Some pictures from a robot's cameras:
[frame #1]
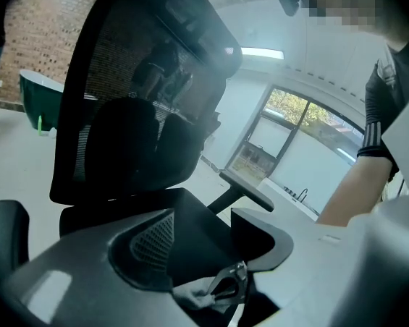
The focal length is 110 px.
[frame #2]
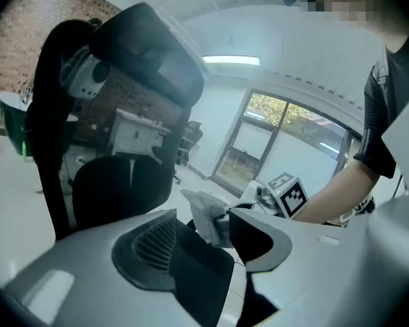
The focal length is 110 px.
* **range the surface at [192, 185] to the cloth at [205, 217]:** 7.0 ft.
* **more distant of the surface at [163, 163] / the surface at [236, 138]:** The surface at [236, 138].
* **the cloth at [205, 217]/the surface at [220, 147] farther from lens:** The surface at [220, 147].
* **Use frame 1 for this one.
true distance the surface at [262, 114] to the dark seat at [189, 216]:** 9.4 ft.
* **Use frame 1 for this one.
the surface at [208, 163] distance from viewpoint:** 9.6 ft.
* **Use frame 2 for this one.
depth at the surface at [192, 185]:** 7.6 ft.
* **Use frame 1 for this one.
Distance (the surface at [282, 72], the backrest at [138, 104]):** 10.4 ft.
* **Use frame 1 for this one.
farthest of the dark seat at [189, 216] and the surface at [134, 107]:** The dark seat at [189, 216].
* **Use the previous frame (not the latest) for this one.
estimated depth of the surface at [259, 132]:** 8.0 ft.
